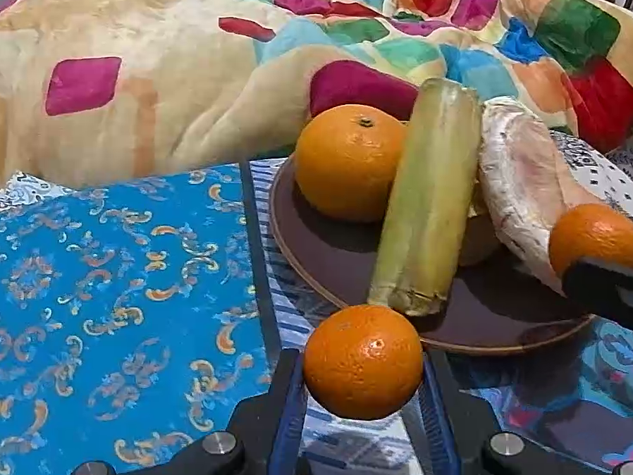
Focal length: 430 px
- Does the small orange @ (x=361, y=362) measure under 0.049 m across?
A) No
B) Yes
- B)
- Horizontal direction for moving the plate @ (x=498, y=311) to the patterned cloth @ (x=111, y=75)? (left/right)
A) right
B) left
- B)
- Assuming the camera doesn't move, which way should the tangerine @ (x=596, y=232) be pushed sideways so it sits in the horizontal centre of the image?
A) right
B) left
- B)
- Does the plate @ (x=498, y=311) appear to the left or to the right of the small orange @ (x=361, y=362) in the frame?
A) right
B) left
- A)
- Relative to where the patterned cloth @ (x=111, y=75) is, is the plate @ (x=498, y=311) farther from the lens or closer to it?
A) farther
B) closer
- B)
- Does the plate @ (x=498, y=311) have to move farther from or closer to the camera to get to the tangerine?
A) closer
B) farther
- A)
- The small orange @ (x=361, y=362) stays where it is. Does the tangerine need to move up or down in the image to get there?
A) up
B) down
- B)
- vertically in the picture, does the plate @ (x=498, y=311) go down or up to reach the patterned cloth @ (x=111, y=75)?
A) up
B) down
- A)
